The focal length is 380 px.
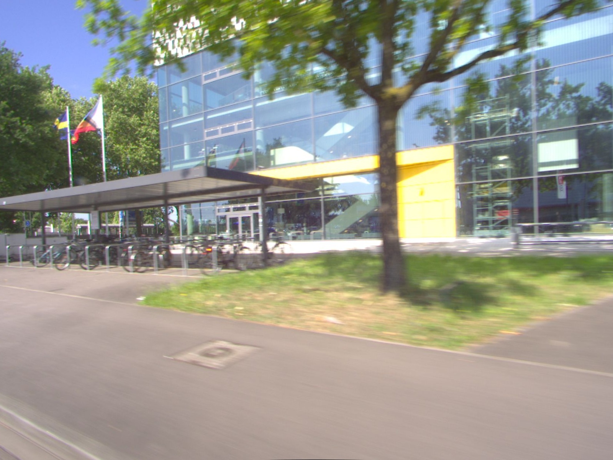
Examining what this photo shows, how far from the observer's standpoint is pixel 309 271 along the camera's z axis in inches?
377

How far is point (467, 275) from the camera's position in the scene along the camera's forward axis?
27.5 feet

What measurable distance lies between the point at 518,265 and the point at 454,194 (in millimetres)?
12763

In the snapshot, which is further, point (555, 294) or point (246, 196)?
point (246, 196)

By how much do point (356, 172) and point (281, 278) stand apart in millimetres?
17452

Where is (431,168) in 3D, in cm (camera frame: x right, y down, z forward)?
(738, -347, 2204)

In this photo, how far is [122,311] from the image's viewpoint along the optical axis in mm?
6596

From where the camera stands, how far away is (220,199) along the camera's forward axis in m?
15.4

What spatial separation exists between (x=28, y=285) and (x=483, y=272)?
11.6 m

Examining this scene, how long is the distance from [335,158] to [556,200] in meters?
12.7

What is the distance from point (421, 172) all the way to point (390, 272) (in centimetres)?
1718

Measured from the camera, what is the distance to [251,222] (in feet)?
98.1

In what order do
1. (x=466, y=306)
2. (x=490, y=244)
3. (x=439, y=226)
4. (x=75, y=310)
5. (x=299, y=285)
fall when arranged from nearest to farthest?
(x=466, y=306)
(x=75, y=310)
(x=299, y=285)
(x=490, y=244)
(x=439, y=226)

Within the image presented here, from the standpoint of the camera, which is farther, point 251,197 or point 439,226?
point 439,226

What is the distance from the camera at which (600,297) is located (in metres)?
5.84

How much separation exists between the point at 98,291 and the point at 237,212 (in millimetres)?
22208

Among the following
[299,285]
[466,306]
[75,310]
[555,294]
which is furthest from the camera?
[299,285]

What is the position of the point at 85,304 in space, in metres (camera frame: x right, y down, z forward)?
(-4.28, 1.38, 7.35)

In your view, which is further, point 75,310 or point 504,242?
point 504,242

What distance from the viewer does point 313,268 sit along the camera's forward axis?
10.4m

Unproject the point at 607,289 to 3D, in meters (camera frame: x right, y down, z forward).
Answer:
(5.29, 1.00, 6.48)

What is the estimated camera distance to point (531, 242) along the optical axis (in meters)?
16.4

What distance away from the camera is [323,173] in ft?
83.1
